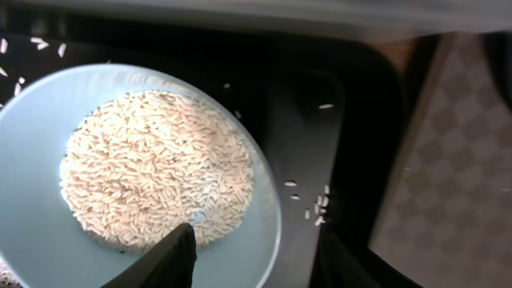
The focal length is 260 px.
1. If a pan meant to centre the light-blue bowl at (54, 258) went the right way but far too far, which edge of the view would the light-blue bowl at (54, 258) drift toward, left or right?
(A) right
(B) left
A
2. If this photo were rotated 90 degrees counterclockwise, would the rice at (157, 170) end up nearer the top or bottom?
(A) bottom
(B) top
A
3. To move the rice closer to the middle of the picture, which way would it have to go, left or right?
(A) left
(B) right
B
